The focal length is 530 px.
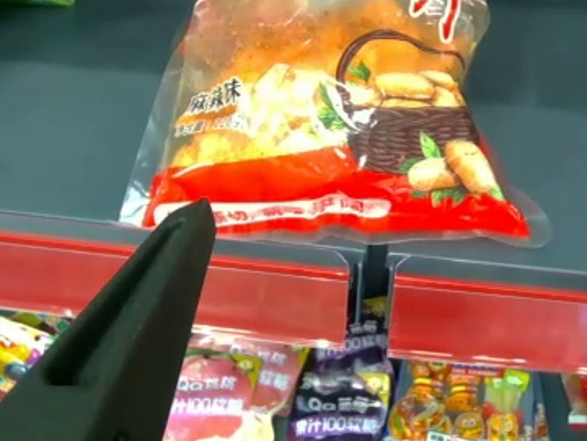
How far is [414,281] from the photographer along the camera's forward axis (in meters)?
0.24

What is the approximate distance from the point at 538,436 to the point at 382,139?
0.47 metres

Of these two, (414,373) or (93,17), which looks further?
(414,373)

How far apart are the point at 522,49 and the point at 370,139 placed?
205 millimetres

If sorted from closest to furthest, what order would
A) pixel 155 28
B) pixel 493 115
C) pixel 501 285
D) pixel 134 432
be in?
pixel 134 432 < pixel 501 285 < pixel 493 115 < pixel 155 28

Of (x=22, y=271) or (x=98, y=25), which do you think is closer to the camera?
(x=22, y=271)

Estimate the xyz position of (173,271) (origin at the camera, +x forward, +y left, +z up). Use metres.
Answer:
(0.105, 0.022, -0.010)

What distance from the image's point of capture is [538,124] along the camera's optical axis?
30.7 cm

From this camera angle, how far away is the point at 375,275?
24.9 cm

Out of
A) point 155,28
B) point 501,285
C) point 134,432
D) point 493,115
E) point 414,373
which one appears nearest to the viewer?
point 134,432

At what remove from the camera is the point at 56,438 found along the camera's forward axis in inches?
2.78

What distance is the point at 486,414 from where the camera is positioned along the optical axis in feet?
1.83

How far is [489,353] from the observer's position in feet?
0.78

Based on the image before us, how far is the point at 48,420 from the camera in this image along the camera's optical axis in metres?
0.07

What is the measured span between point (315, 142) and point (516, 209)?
10.0 centimetres

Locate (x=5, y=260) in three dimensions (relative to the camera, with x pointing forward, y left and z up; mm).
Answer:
(293, 143, -21)

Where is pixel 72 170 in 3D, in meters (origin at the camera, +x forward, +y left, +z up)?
(0.321, 0.121, 0.027)

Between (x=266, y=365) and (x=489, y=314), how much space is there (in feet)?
1.47

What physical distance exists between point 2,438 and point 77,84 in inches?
13.68

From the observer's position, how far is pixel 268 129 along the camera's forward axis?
251 mm

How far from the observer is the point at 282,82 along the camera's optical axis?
250 millimetres

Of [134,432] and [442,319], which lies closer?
[134,432]

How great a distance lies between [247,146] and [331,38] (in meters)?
0.06
